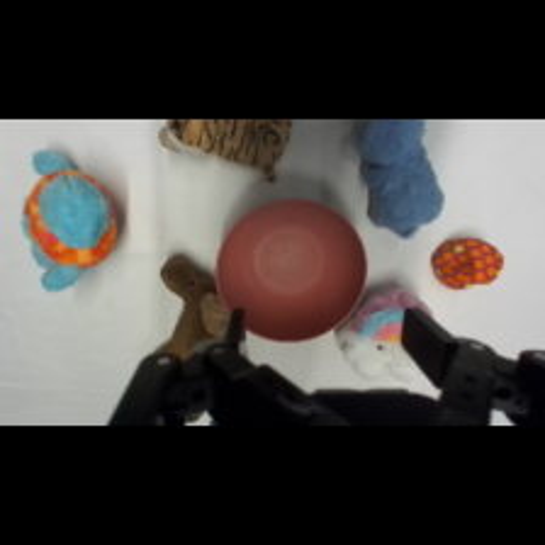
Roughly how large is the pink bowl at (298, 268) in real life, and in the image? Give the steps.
Physical size ≈ 17.6 cm
Edge pixels: (217, 270), (366, 270)
Apparent size = 366 − 217 = 149 px
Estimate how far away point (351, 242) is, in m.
0.344
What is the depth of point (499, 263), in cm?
34.3
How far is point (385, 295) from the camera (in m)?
0.373
